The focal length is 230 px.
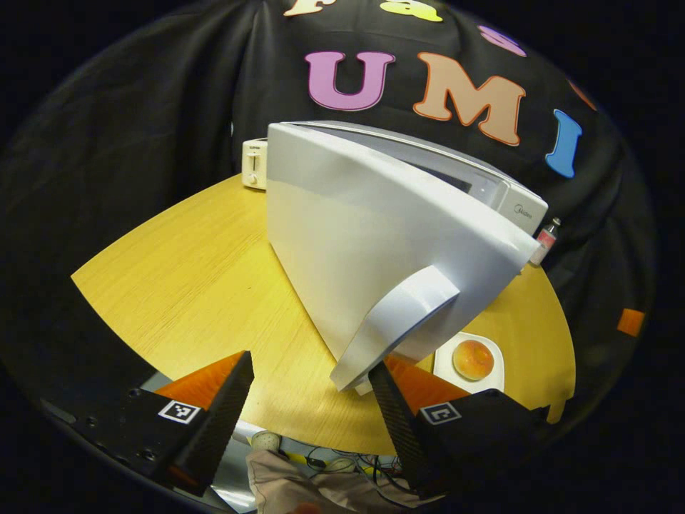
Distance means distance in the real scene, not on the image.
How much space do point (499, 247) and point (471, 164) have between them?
0.775ft

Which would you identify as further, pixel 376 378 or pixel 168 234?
pixel 168 234

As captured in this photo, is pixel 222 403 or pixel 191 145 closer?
pixel 222 403

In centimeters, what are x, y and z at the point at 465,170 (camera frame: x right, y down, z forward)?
(16.4, -12.7, 24.7)

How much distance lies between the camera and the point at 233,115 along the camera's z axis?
65.8 cm

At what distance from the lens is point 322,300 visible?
235 millimetres

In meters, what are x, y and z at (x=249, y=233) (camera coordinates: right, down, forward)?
(-0.188, -0.055, 0.433)

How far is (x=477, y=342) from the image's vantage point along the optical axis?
278 millimetres

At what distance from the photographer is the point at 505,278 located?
7.6 centimetres

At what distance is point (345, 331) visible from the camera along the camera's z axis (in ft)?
0.670

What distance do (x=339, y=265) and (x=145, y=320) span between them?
29.0cm

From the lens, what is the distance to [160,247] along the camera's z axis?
0.343 m

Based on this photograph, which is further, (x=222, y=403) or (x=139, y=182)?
(x=139, y=182)

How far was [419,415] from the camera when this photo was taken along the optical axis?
0.227ft

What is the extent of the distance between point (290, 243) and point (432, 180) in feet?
0.693

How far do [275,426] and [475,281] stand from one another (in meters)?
0.237

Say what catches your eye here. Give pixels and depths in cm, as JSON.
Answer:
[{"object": "white toaster", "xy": [255, 163], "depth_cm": 53.5}]

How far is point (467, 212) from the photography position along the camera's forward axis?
0.089 metres
